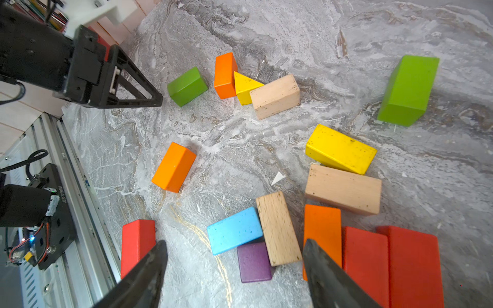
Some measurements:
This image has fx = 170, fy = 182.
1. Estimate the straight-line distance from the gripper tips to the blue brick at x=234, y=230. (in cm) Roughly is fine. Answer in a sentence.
Measured at the fingertips, my distance to the blue brick at x=234, y=230 is 9cm.
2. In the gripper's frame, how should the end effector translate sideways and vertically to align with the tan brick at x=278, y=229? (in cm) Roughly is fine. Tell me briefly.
The gripper should go 4cm to the right and 5cm down.
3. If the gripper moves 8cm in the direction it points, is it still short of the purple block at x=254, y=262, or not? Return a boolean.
False
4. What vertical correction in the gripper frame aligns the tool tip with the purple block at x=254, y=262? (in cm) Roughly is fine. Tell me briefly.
Move the gripper 7cm down.
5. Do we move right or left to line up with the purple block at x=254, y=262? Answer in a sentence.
Horizontally, the purple block at x=254, y=262 is offset from the gripper to the right.
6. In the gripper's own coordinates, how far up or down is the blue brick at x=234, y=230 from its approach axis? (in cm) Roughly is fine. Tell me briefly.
Shift 6cm down.
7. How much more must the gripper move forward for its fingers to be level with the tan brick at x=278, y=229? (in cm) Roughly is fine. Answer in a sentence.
Counting only the direction the gripper points, the tan brick at x=278, y=229 is ahead of the jaw tips by 6cm.
